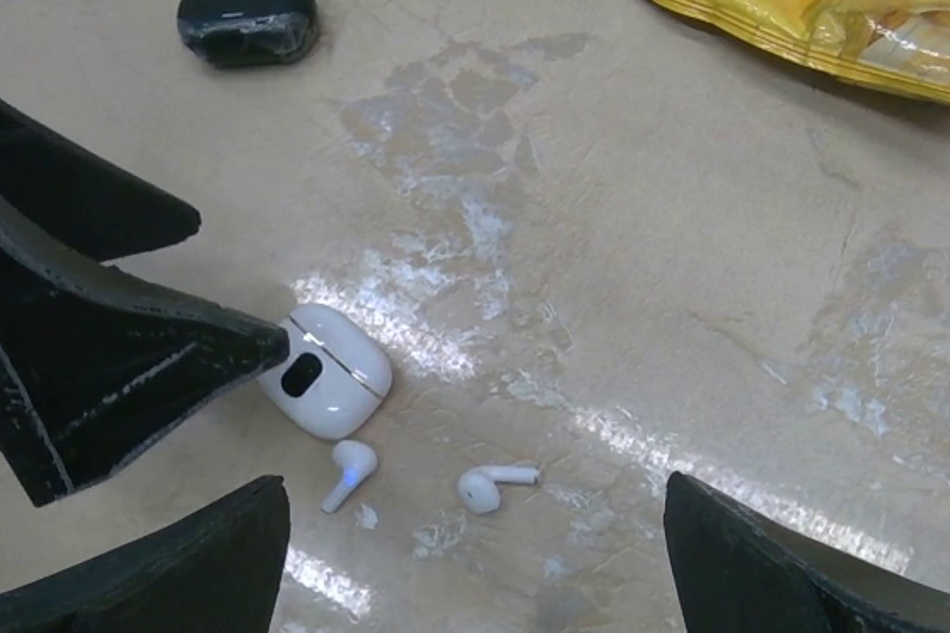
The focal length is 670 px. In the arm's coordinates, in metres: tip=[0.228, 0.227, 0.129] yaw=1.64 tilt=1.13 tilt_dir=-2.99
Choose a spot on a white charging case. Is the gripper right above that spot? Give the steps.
White charging case: at (333, 381)
Where the gripper would land: (531, 527)
Error right in the picture ≈ -0.073 m
Error up in the picture ≈ 0.055 m
Picture right, in the arm's axes = (cos(yaw), sin(yaw)) = (cos(1.64), sin(1.64)) = (-0.069, 0.998)
Picture up, in the arm's axes = (-sin(yaw), cos(yaw)) = (-0.998, -0.069)
Move = error right · picture right + error up · picture up = -0.073 · (-0.069, 0.998) + 0.055 · (-0.998, -0.069) = (-0.050, -0.077) m
New position = tip + move = (0.228, 0.227) + (-0.050, -0.077) = (0.178, 0.150) m
Length of the move = √((-0.050)² + (-0.077)²) = 0.092 m
Lined up (within 0.02 m)? 0.092 ≥ 0.02, so no
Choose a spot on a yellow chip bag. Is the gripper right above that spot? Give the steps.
Yellow chip bag: at (938, 45)
Where the gripper would land: (531, 527)
Error right in the picture ≈ 0.149 m
Error up in the picture ≈ 0.159 m
Picture right, in the arm's axes = (cos(yaw), sin(yaw)) = (cos(1.64), sin(1.64)) = (-0.069, 0.998)
Picture up, in the arm's axes = (-sin(yaw), cos(yaw)) = (-0.998, -0.069)
Move = error right · picture right + error up · picture up = 0.149 · (-0.069, 0.998) + 0.159 · (-0.998, -0.069) = (-0.169, 0.138) m
New position = tip + move = (0.228, 0.227) + (-0.169, 0.138) = (0.059, 0.365) m
Length of the move = √((-0.169)² + 0.138²) = 0.218 m
Lined up (within 0.02 m)? 0.218 ≥ 0.02, so no
